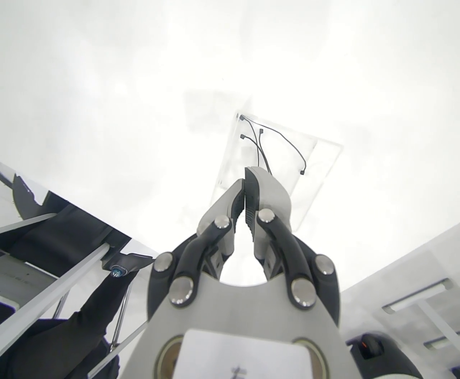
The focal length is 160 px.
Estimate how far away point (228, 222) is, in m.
0.09
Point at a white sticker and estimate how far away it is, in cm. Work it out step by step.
Location: (208, 354)
Edge pixels: (179, 354), (309, 354)
Size in pixels = 309 - 179 = 130 px
Physical size ~ 3.5 cm
Depth = focal length * physical size / size in pixels = 160 * 3.5 / 130 = 4.3 cm
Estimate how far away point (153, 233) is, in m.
0.22
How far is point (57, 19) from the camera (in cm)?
13.5
